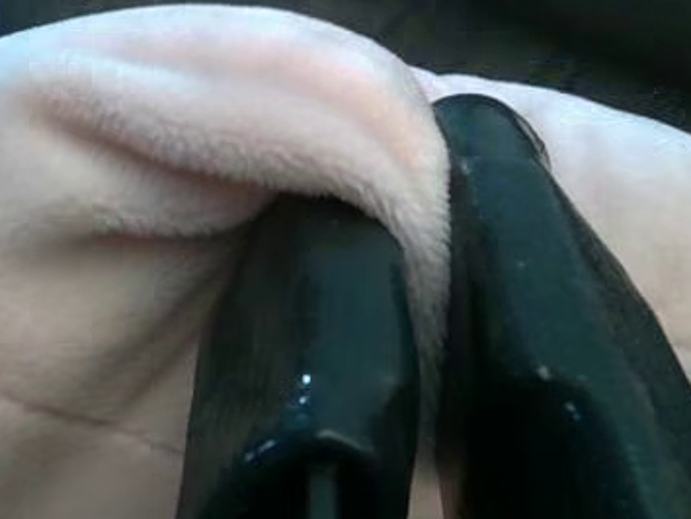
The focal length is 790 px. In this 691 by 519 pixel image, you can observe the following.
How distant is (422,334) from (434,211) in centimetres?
1.0

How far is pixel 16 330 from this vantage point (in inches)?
2.80

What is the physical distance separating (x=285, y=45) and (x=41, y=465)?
0.154 ft

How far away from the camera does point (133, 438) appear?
7.9 centimetres

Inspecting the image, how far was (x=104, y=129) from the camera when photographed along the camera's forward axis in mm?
66

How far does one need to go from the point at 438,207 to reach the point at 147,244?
2.6 centimetres

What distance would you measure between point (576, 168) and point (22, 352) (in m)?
0.07

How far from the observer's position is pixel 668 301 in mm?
96

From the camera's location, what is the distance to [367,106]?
68 mm

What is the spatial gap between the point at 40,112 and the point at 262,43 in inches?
0.82

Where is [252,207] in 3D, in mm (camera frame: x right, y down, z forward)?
(-8, -5, 68)

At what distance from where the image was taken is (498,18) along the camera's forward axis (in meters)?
0.46

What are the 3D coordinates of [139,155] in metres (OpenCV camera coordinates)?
(-0.018, -0.009, 0.067)

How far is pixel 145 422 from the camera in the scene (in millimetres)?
79

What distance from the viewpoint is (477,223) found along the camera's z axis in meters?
0.07

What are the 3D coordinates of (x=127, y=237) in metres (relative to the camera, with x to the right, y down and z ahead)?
(-0.020, -0.002, 0.070)

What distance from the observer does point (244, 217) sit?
69 mm

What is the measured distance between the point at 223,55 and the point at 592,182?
0.163 ft
